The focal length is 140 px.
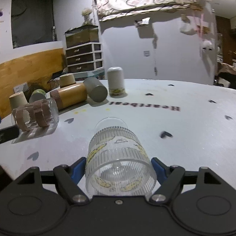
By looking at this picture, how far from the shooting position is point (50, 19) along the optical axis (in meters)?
1.262

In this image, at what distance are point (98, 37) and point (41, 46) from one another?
65.6 cm

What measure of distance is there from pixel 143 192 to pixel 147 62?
1.308 m

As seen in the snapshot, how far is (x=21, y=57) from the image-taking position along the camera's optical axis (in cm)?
99.5

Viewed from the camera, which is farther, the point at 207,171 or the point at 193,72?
the point at 193,72

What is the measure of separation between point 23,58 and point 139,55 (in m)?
1.179

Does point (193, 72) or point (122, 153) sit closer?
point (122, 153)

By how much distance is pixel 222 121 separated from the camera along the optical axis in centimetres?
28.0

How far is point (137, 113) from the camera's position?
361mm

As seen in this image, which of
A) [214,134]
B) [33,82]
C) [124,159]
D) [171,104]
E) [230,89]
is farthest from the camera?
[33,82]

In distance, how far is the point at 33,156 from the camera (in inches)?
9.51

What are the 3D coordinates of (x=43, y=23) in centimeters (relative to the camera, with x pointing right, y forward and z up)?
(-93.0, 119.6, 119.7)

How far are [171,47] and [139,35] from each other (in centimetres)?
32.7

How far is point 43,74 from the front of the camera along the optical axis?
1.285 m

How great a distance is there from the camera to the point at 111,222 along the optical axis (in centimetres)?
4.1

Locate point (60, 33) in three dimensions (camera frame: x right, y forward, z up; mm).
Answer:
(-753, 1389, 1111)

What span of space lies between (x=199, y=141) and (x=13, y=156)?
0.417 m

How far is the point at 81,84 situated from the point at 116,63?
101.2 cm

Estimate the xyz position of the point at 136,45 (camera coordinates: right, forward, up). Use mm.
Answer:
(175, 1187, 715)

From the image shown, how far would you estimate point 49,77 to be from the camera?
137.7cm

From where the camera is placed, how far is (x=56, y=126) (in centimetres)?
34.9

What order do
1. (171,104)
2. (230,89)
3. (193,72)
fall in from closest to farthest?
1. (171,104)
2. (230,89)
3. (193,72)

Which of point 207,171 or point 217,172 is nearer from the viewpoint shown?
point 207,171
